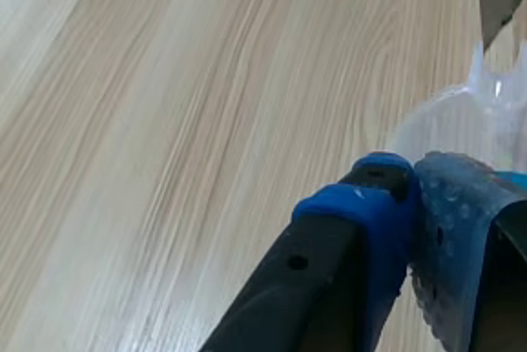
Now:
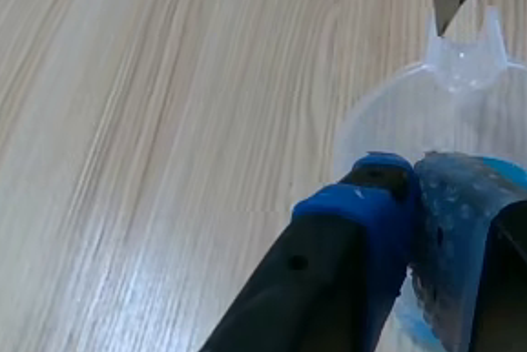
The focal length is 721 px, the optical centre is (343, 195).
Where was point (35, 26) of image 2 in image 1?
[118, 59]
